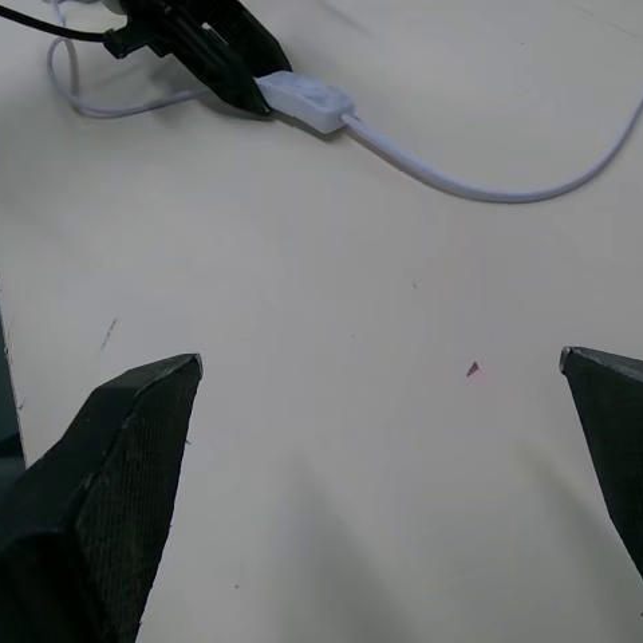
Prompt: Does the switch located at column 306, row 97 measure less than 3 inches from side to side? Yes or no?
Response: yes

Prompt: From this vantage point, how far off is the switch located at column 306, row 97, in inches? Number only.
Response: 11.4

